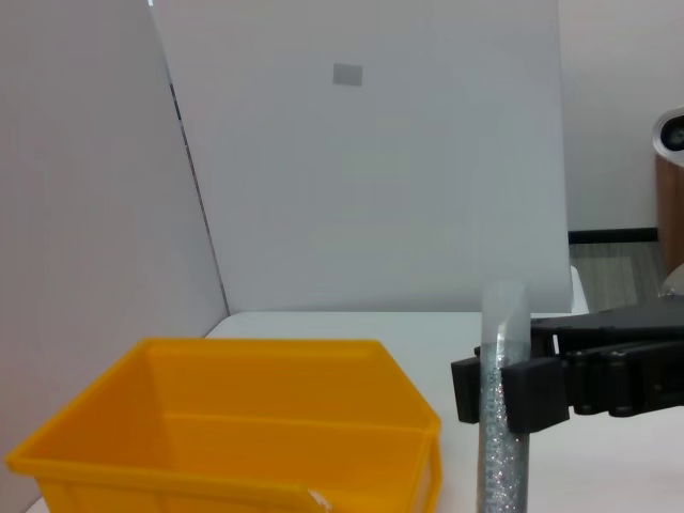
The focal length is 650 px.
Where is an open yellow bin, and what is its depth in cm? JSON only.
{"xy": [213, 429], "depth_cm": 47.5}
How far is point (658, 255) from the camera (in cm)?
242.0
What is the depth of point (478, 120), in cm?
63.6
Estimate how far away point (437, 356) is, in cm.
62.1
